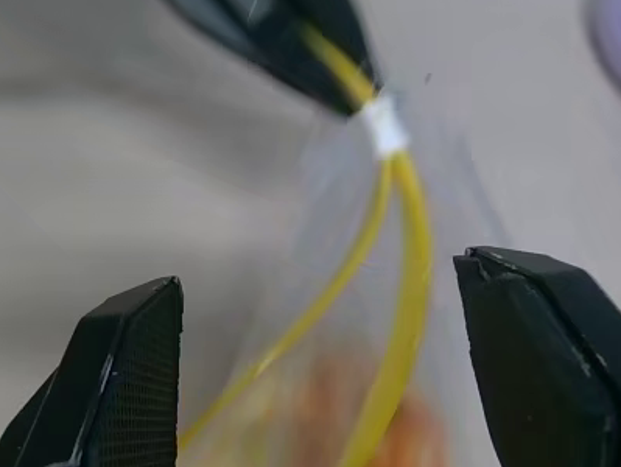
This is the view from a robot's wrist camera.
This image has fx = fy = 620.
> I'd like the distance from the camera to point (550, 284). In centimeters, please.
7.7 centimeters.
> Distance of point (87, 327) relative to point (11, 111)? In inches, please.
5.2 inches.
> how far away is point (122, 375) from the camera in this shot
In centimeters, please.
7.1 centimeters.
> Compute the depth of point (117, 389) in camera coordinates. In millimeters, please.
69 millimeters.
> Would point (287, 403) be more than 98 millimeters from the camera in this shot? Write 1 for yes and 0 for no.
1
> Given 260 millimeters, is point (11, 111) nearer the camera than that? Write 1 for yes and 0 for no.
1
